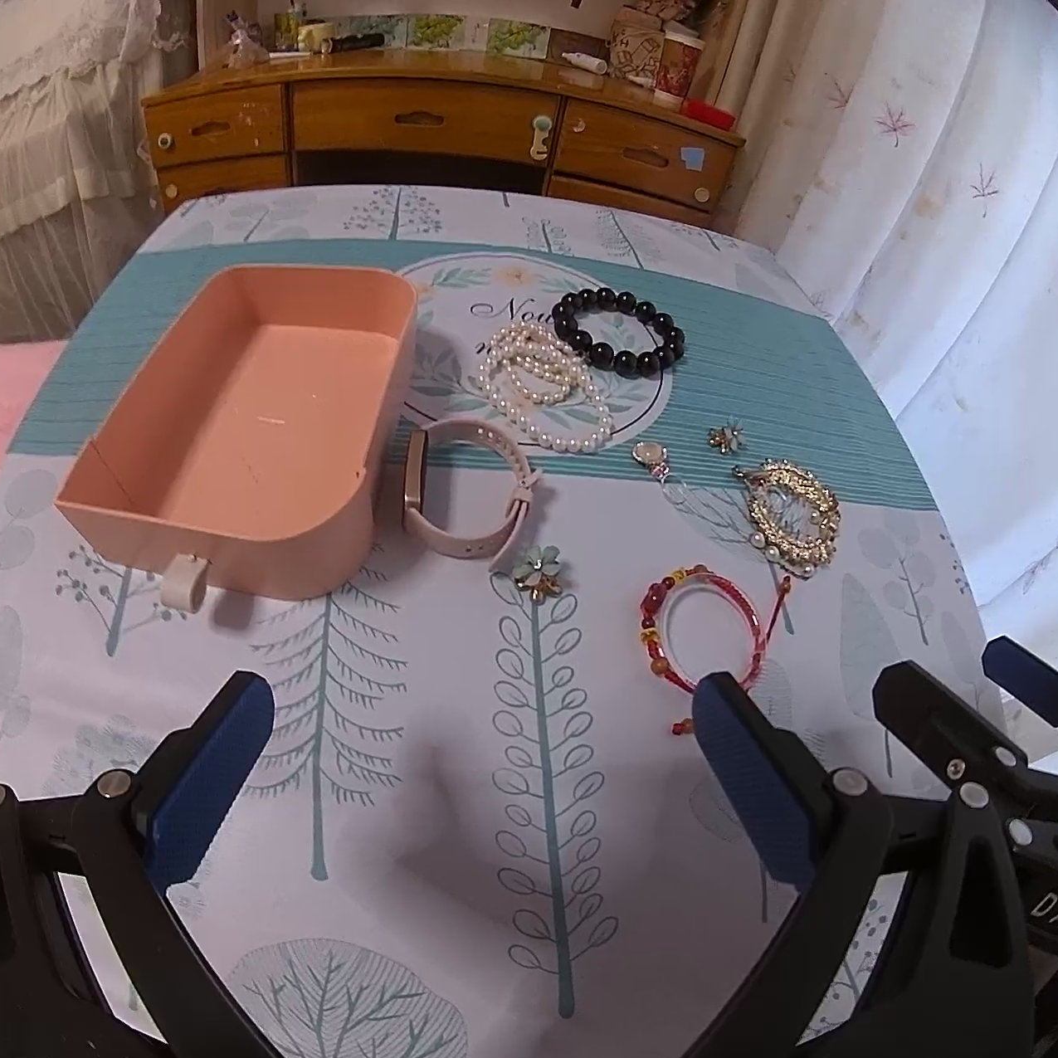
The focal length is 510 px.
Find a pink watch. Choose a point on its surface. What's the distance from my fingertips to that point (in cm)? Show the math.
Where the fingertips would meet: pixel (484, 654), depth ≈ 13.1 cm
Pink watch: pixel (495, 544), depth ≈ 21.8 cm
Ahead = object depth − fingertip depth = 21.8 − 13.1 = 8.7 cm
Right of the fingertips ≈ 0.5 cm
Down from the fingertips ≈ -2.5 cm
Distance = √(ahead² + right² + down²) = √(8.7² + 0.5² + (-2.5)²) = 9.1 cm
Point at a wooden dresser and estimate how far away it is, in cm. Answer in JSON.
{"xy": [564, 133], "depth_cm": 71.1}
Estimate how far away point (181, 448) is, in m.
0.229
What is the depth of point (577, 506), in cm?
24.1
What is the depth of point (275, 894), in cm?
13.6
